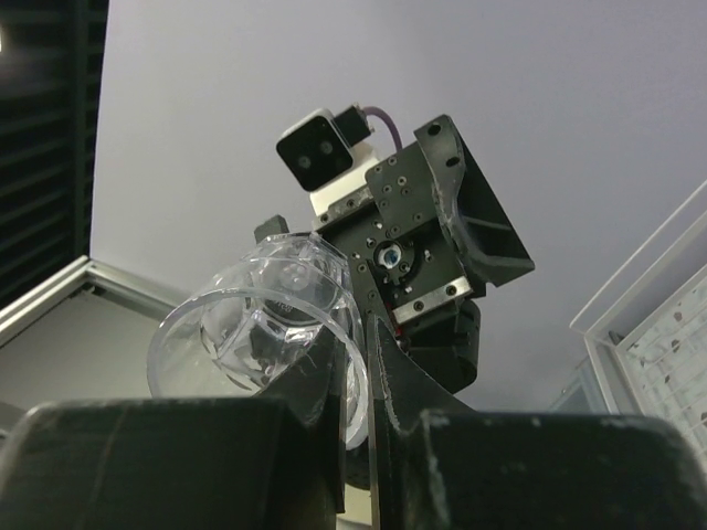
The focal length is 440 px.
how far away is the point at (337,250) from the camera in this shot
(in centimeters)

Around 27.1 centimeters

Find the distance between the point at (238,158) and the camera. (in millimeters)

Around 672 millimeters

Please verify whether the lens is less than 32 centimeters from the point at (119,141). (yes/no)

No

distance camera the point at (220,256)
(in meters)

Around 0.771 meters

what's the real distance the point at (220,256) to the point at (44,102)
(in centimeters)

Around 194.9 centimeters

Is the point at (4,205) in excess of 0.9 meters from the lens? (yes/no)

Yes

